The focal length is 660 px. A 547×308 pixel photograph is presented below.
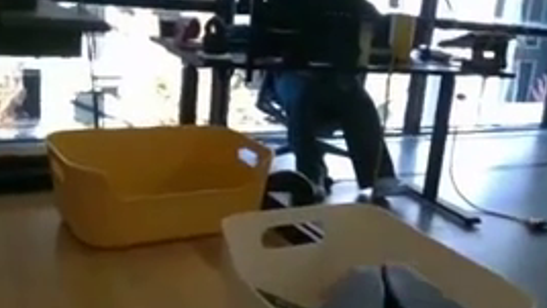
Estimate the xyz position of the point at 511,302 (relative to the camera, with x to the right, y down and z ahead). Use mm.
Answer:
(147, 92, 395)

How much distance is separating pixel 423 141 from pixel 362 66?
1703 mm

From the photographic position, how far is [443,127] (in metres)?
3.356

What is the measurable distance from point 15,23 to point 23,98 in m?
2.518

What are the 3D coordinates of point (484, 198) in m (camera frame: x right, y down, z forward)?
(1.170, 0.248, 3.566)

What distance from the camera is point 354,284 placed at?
9.5cm

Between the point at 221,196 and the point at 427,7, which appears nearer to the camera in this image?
the point at 221,196

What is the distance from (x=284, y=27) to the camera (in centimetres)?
252.2

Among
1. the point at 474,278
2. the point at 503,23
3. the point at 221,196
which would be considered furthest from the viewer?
the point at 503,23

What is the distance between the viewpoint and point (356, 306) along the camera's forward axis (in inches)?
3.37

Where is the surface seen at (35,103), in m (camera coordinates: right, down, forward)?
(-1.200, -0.257, 3.474)

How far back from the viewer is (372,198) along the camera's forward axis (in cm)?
336.8

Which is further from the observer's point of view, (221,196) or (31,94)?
(31,94)

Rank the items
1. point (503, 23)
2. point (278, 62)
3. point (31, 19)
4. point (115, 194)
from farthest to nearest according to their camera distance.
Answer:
point (503, 23) → point (278, 62) → point (31, 19) → point (115, 194)

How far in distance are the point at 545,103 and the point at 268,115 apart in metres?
2.840

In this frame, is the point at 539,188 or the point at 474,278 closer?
the point at 474,278

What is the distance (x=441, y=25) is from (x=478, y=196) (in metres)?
1.567

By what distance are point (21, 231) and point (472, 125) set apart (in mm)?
4723

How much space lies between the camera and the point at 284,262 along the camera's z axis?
0.502 metres

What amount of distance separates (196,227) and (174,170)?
12.4 cm

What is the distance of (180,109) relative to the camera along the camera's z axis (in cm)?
284.0

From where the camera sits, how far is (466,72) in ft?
9.940

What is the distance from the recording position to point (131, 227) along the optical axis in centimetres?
58.9
